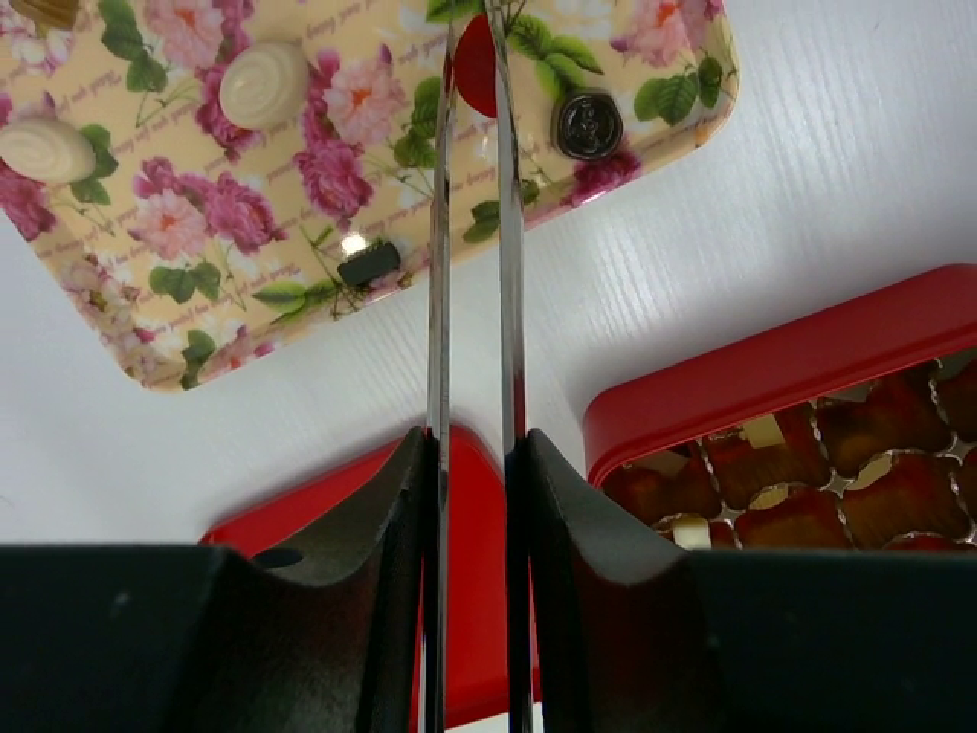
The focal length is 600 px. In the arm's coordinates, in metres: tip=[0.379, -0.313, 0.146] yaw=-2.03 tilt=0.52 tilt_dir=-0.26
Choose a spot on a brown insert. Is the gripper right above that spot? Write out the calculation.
Brown insert: at (896, 416)
Where the gripper would land: (511, 308)
Gap right in the picture ≈ 0.159 m
Gap up in the picture ≈ -0.032 m
Picture right, in the arm's axes = (cos(yaw), sin(yaw)) = (cos(-2.03), sin(-2.03)) = (-0.443, -0.896)
Picture up, in the arm's axes = (-sin(yaw), cos(yaw)) = (0.896, -0.443)
Move = gap right × picture right + gap up × picture up = 0.159 × (-0.443, -0.896) + (-0.032) × (0.896, -0.443) = (-0.099, -0.128) m
New position = tip + move = (0.379, -0.313) + (-0.099, -0.128) = (0.280, -0.441) m
Distance to move = √((-0.099)² + (-0.128)²) = 0.162 m
Lined up (within 0.02 m)? 0.162 ≥ 0.02, so no
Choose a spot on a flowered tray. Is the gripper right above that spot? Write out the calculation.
Flowered tray: at (199, 248)
Where the gripper would land: (511, 308)
Gap right in the picture ≈ -0.142 m
Gap up in the picture ≈ 0.023 m
Picture right, in the arm's axes = (cos(yaw), sin(yaw)) = (cos(-2.03), sin(-2.03)) = (-0.443, -0.896)
Picture up, in the arm's axes = (-sin(yaw), cos(yaw)) = (0.896, -0.443)
Move = gap right × picture right + gap up × picture up = -0.142 × (-0.443, -0.896) + 0.023 × (0.896, -0.443) = (0.084, 0.117) m
New position = tip + move = (0.379, -0.313) + (0.084, 0.117) = (0.463, -0.196) m
Distance to move = √(0.084² + 0.117²) = 0.144 m
Lined up (within 0.02 m)? 0.144 ≥ 0.02, so no
